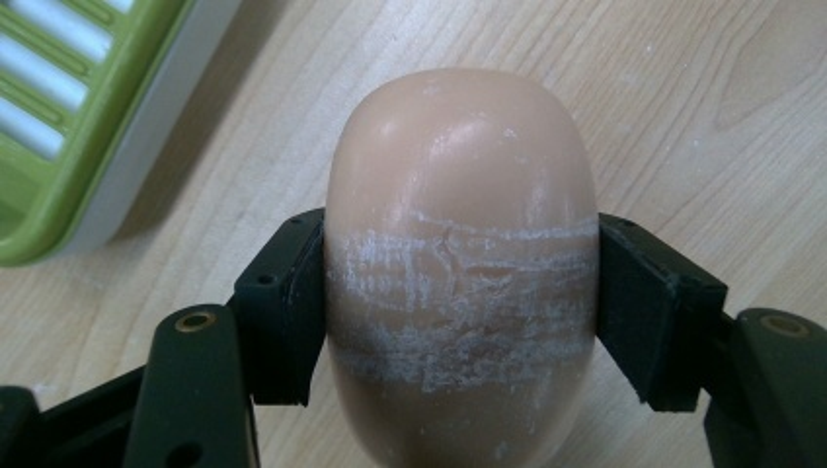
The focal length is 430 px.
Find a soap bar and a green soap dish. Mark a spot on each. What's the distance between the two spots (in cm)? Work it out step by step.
Soap bar: pixel (461, 219), depth ≈ 6.4 cm
Green soap dish: pixel (104, 59), depth ≈ 10.4 cm
Offset in the image plane ≈ 9.3 cm
Depth offset = 10.4 − 6.4 = 4.0 cm
Straight-line distance = √(offset in the image plane² + depth offset²) = √(9.3² + 4.0²) = 10.1 cm
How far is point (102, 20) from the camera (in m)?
0.124
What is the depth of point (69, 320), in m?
0.150
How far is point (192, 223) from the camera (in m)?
0.143
